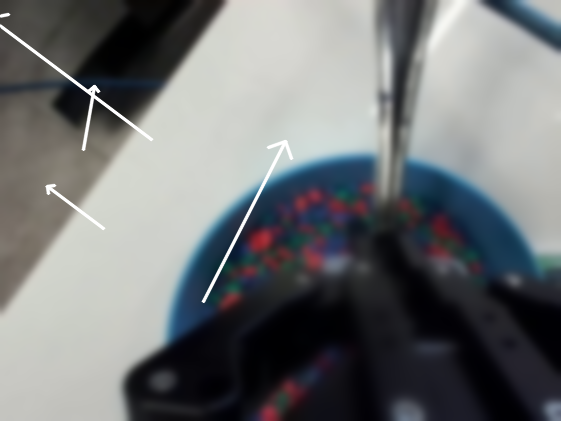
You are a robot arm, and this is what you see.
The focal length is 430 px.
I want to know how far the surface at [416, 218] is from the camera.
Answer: Roughly 21 cm.
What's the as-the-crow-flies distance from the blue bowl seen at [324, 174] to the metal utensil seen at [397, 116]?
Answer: Roughly 6 cm.
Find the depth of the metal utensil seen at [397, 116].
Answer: Roughly 14 cm.
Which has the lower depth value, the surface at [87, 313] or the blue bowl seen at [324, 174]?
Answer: The blue bowl seen at [324, 174].
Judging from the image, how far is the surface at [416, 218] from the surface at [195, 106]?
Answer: Roughly 13 cm.
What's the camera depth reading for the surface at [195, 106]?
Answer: Roughly 24 cm.
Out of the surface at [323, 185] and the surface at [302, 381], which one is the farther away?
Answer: The surface at [323, 185].
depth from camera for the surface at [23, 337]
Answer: Roughly 25 cm.
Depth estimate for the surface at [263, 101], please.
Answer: Roughly 24 cm.
